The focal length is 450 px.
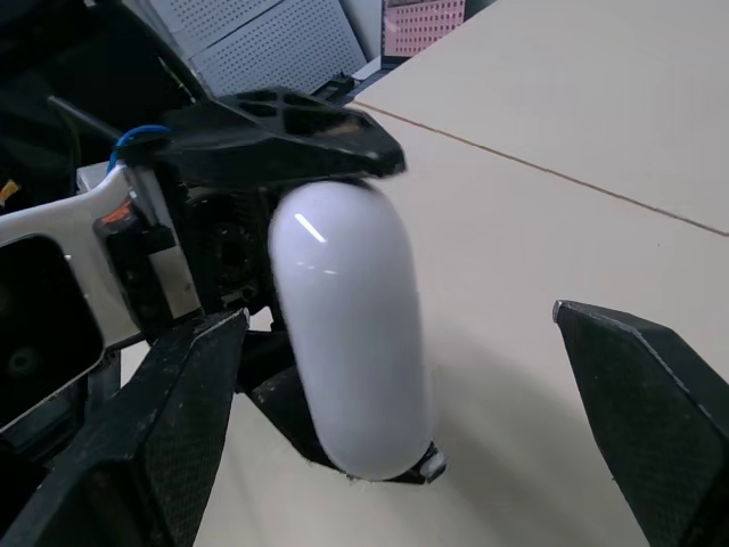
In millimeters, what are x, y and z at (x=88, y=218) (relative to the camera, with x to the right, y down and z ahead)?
(-77, -16, 122)

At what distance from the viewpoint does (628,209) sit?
26.1 centimetres

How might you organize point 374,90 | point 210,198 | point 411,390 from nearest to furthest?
1. point 411,390
2. point 210,198
3. point 374,90

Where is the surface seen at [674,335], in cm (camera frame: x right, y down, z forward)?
(5.1, 1.0, 7.2)

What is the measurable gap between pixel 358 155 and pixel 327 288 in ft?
0.084

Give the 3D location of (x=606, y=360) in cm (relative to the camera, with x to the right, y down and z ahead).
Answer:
(4.3, 1.6, 8.0)

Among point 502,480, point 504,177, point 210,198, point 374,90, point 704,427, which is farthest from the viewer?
point 374,90

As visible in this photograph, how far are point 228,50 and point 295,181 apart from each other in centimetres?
114.2

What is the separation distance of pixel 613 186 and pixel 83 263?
28.8 cm

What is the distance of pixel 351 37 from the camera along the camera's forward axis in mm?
1149

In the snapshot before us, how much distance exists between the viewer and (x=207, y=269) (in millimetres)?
121

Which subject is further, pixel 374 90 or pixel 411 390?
pixel 374 90

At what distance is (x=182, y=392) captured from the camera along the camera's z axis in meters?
0.067

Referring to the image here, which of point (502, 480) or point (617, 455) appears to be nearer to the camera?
point (617, 455)

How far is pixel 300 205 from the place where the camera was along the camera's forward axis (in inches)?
3.19

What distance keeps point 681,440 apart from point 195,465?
0.073 m

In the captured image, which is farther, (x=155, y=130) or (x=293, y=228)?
(x=155, y=130)

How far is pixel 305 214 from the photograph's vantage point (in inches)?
3.10

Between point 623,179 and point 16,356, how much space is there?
314 mm

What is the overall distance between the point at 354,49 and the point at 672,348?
1.253 m

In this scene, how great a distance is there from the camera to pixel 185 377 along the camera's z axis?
68mm

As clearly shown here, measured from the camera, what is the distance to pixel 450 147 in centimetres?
40.4

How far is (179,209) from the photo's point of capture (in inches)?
4.54
